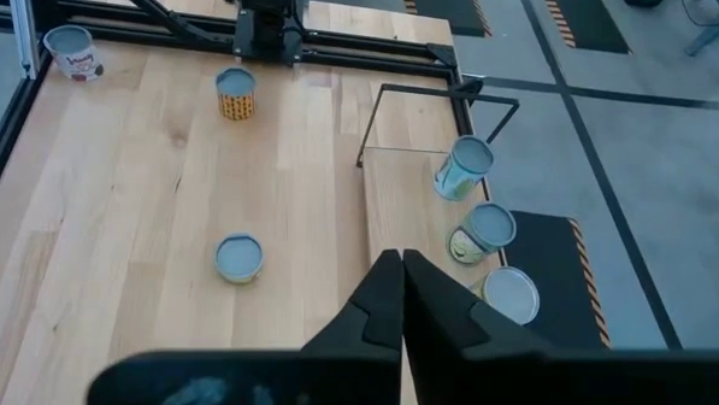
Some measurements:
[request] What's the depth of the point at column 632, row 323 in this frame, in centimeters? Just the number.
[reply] 162.6
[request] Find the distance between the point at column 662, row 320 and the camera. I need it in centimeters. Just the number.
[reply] 166.7
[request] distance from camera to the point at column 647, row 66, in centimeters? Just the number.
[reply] 260.4
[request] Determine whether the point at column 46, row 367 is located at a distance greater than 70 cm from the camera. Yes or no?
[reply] No.
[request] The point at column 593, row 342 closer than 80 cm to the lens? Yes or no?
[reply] No.
